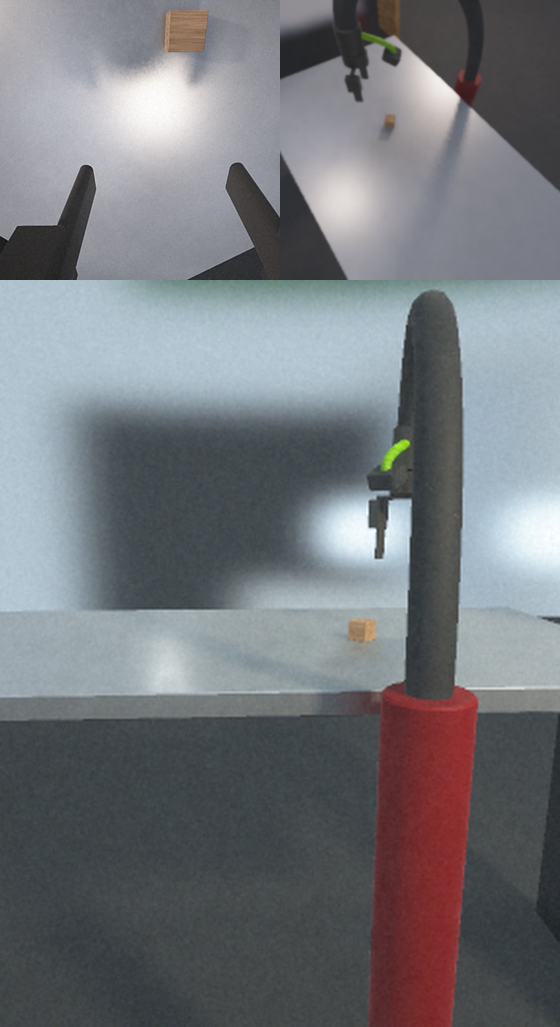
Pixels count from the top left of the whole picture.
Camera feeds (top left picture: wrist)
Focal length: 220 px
How distant is the point at (16, 172) from the cube at (185, 31)?
Around 9.9 inches.
How distant is the point at (125, 253) from the point at (252, 259)?
Around 60.7 inches.
How distant is the point at (245, 258) from the point at (176, 132)?
Around 64.5 inches.
How distant is the point at (178, 107) from the point at (171, 79)?
Around 1.2 inches.
Do you think the cube at (185, 31) or the point at (16, 172) is closer to the camera?
The cube at (185, 31) sits closer.
depth check: the point at (245, 258) vs the point at (171, 79), which is farther
Farther: the point at (245, 258)
Which one is farther, camera-wise: the point at (176, 132) or the point at (252, 259)?
It's the point at (252, 259).
Under 20 inches from the camera, the point at (178, 107)?
Yes.
